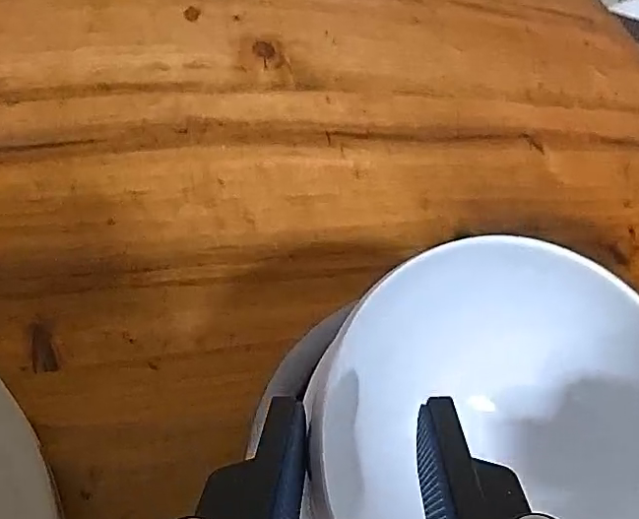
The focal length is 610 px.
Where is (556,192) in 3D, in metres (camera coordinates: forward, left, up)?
(0.294, -0.122, 0.035)

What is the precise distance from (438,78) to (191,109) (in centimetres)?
14.1

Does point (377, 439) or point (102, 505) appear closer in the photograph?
point (377, 439)

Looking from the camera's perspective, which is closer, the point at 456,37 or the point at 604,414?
the point at 604,414

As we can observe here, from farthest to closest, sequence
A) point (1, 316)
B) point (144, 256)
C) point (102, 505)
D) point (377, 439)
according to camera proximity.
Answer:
point (144, 256) > point (1, 316) > point (102, 505) > point (377, 439)

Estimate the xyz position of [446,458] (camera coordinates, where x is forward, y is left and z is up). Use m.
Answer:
(0.097, -0.021, -0.034)

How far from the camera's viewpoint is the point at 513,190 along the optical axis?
0.29m

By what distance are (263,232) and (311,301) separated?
35 mm

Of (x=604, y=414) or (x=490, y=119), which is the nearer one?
(x=604, y=414)

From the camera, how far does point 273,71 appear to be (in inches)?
11.54

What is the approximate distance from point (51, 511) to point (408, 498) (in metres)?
0.09

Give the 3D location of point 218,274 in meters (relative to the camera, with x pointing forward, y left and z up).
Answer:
(0.222, 0.038, -0.005)

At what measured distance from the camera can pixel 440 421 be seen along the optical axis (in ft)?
0.35

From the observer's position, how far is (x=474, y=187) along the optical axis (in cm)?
28.0

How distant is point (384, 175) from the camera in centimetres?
26.9

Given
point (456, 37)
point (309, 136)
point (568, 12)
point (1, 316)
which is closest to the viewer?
point (1, 316)

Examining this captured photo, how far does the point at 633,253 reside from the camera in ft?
0.93

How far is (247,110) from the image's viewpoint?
0.894 feet

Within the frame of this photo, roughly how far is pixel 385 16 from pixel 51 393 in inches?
11.17

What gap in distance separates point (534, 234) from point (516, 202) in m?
0.02

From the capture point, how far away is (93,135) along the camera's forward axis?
244 mm

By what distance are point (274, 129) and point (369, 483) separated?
17.8 centimetres

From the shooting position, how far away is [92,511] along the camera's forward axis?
0.17m
